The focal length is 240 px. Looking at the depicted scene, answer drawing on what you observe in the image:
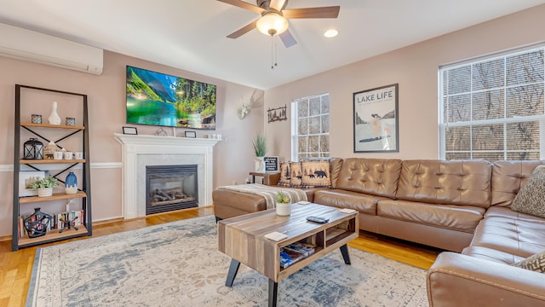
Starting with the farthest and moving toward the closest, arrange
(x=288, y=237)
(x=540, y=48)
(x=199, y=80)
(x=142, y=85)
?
1. (x=199, y=80)
2. (x=142, y=85)
3. (x=540, y=48)
4. (x=288, y=237)

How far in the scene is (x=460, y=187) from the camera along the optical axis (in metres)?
2.53

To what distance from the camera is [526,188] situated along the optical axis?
80.9 inches

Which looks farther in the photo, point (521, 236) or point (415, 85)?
point (415, 85)

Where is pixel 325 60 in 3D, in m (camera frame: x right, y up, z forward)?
(0.84, 1.47, 3.73)

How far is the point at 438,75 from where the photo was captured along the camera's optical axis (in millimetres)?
3021

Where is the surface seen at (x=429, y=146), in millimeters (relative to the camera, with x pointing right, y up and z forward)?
(2053, 95, 3094)

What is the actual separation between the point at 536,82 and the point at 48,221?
5.66 metres

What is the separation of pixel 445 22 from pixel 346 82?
1.51 metres

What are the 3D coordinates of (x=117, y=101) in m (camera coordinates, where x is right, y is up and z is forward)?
(-2.31, 0.78, 3.54)

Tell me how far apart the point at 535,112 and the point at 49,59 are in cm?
546

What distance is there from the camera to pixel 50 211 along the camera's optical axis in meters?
3.03

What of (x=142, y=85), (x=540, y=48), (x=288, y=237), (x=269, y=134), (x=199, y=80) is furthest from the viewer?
(x=269, y=134)

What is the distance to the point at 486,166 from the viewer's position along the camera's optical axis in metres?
2.47

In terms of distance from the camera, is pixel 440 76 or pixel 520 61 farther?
pixel 440 76

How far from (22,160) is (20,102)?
70 cm

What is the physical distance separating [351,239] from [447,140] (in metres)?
2.11

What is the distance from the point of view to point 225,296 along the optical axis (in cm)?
163

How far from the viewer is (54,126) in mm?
2842

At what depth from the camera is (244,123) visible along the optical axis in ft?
16.7

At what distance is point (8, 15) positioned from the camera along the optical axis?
99.2 inches

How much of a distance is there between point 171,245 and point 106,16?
254 cm

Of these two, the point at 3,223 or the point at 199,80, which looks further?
the point at 199,80
